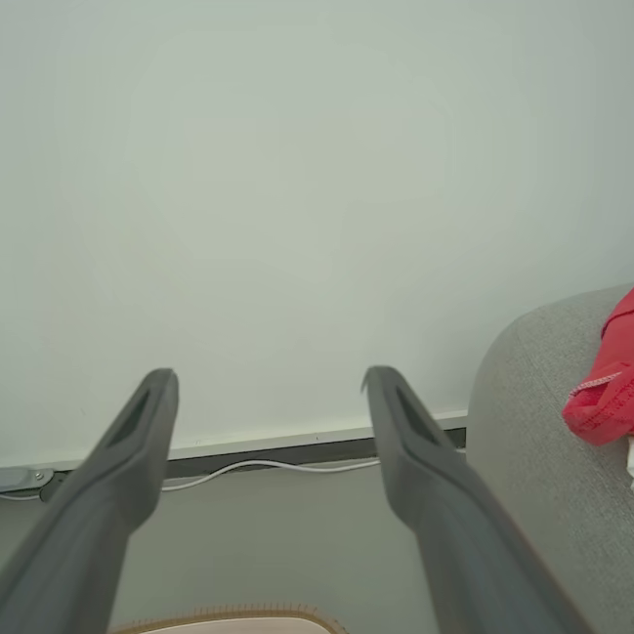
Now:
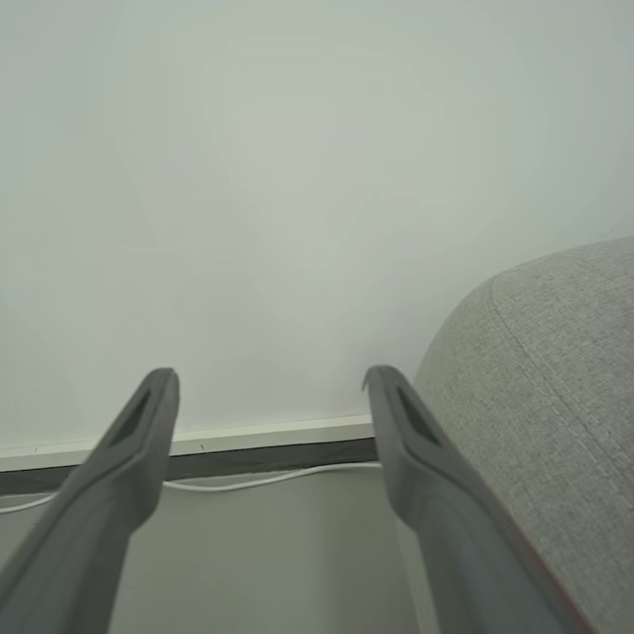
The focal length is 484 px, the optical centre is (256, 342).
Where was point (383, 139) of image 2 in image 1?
[445, 223]
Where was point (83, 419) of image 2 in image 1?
[230, 420]
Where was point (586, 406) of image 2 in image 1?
[556, 389]
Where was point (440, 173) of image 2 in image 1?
[486, 242]
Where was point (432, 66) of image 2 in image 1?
[476, 177]
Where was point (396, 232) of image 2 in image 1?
[457, 282]
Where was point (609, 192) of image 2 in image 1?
[613, 247]
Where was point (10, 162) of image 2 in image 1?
[199, 251]
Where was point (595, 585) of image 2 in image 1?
[554, 467]
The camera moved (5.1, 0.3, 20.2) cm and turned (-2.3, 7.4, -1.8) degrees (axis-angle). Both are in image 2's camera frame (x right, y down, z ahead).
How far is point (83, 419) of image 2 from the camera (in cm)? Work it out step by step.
Match in image 1: (230, 420)
Lens distortion: small
With the camera's turn undone = (230, 420) rotated by (2.3, -7.4, 1.8) degrees = (165, 399)
Shift in x = 165 - 83 = 82 px
Pixels from centre = 165 - 256 = -91 px
Depth = (focal length × move right - pixels from centre × move ahead) / shift = (484 × 5.1 - (-91) × 20.2) / 82 = (2468.4 - (-1838.2)) / 82 = 4306.6 / 82 = 52.5 cm
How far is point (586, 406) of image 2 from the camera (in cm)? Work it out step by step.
Match in image 1: (556, 389)
Lens distortion: small
With the camera's turn undone = (556, 389) rotated by (2.3, -7.4, 1.8) degrees = (473, 375)
Shift in x = 473 - 586 = -113 px
Pixels from centre = 473 - 256 = 217 px
Depth = (focal length × move right - pixels from centre × move ahead) / shift = (484 × 5.1 - 217 × 20.2) / (-113) = (2468.4 - 4383.4) / (-113) = -1915 / (-113) = 16.9 cm
